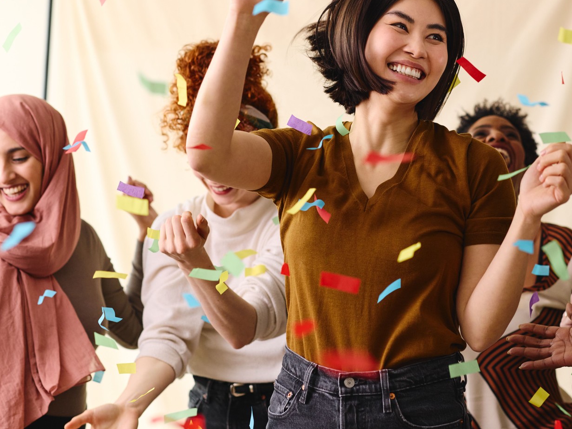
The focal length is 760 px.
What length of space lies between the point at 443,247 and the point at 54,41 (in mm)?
2355

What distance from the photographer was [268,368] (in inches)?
70.5

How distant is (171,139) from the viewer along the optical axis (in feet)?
9.63

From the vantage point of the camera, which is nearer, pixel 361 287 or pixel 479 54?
pixel 361 287

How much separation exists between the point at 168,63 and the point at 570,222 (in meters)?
1.62

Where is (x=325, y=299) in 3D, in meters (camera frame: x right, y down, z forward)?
(0.06, 0.12, 1.05)

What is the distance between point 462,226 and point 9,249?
121 cm

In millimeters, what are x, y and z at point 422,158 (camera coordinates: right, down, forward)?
(198, -81, 1090)

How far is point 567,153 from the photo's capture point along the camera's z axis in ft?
3.25

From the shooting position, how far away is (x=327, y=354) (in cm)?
106

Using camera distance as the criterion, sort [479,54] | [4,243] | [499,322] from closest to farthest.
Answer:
1. [499,322]
2. [4,243]
3. [479,54]

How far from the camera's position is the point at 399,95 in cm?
107

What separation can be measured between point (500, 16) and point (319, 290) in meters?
1.96

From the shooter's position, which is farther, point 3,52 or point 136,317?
point 3,52

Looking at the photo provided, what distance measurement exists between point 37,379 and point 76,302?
22cm

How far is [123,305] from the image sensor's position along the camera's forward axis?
6.83 feet

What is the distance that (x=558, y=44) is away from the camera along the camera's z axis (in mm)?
2655

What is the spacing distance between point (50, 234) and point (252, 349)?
1.86ft

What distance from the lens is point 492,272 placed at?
986 millimetres

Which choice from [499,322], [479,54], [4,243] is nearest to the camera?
[499,322]

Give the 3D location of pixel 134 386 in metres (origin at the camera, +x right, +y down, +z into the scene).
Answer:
(-0.33, 0.37, 1.68)

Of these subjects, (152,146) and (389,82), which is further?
(152,146)

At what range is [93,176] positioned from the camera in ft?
9.76
